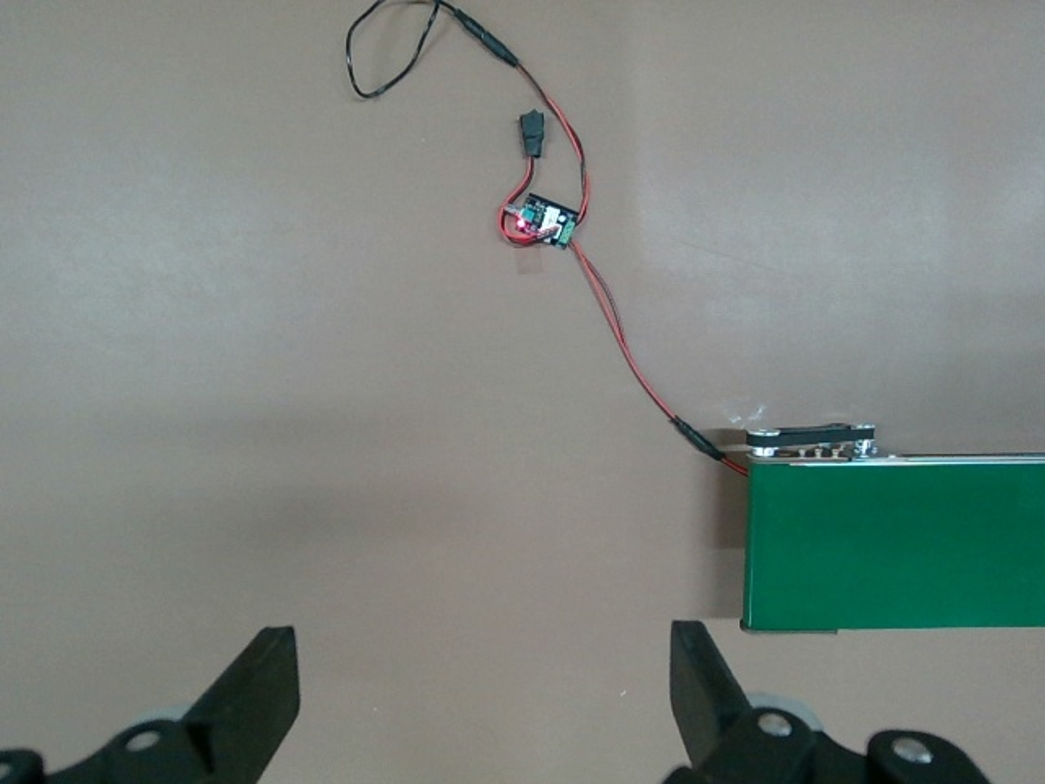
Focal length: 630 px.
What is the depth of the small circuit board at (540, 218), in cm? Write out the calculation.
Actual size ≈ 5.3 cm
Edge pixels: (518, 209), (572, 232)
Size in pixels = √((572 - 518)² + (232 - 209)²) = 59 px
Depth = focal length · actual size / size in pixels = 630 · 5.3 / 59 = 56.6 cm
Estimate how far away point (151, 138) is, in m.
0.565
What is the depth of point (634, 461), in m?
0.603
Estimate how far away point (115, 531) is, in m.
0.611
